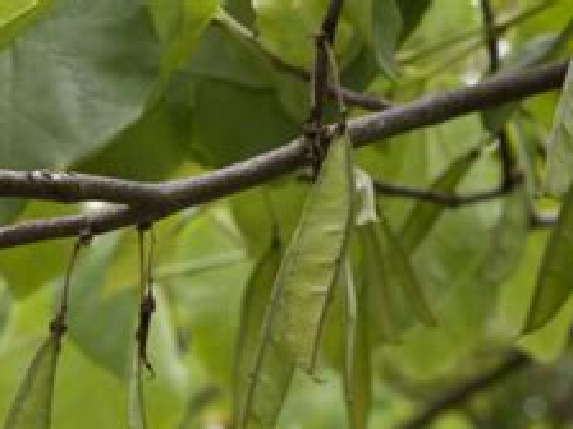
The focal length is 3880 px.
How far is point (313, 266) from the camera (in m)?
0.96
